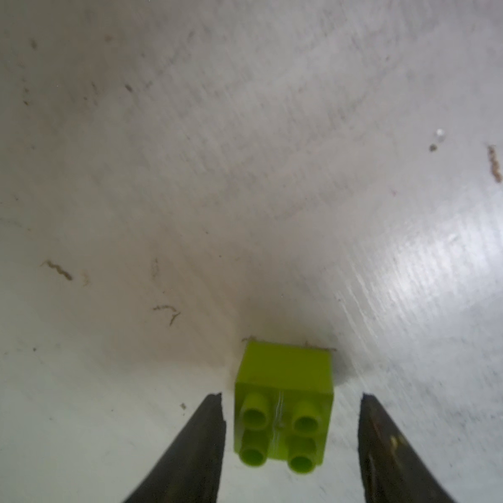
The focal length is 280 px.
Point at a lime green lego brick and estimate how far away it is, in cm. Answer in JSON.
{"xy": [283, 414], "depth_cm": 8.8}
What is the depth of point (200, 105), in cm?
8.1
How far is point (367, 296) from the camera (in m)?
0.096
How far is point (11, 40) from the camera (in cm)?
8.0
